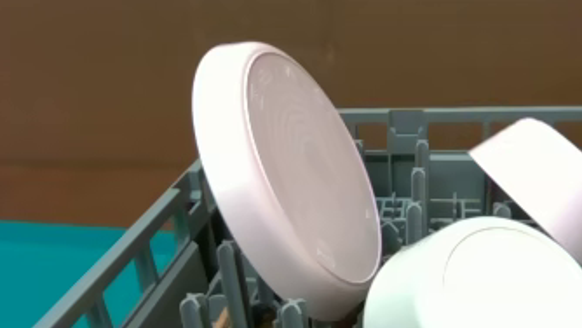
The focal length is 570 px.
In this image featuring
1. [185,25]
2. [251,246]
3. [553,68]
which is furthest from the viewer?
[185,25]

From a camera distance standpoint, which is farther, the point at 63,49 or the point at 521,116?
the point at 63,49

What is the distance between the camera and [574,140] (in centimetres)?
47.1

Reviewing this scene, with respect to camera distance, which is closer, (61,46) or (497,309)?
(497,309)

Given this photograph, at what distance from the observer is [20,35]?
70.0 cm

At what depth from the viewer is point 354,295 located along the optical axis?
0.325 meters

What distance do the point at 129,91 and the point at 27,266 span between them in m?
0.249

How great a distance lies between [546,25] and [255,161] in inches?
15.98

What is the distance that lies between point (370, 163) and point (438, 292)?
0.275 metres

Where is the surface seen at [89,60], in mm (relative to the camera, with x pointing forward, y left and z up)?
(689, 234, 121)

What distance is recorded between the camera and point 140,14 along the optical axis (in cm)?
65.2

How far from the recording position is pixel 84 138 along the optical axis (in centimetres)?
73.1

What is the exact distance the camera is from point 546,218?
0.314 metres

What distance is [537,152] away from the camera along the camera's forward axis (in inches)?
13.25

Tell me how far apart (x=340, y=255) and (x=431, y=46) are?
33.5cm

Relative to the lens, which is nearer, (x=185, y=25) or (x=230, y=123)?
(x=230, y=123)

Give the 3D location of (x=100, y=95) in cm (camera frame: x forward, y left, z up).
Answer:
(70.3, 22.7, 8.2)

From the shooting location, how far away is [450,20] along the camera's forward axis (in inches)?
22.52

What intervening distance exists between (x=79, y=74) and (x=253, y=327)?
1.506 ft

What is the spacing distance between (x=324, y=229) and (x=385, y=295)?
0.070m

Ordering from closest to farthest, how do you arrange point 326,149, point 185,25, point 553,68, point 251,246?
point 251,246, point 326,149, point 553,68, point 185,25

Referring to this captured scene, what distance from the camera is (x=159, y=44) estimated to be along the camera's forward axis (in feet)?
2.164

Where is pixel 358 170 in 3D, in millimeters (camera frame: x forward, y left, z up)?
(410, -50, -5)
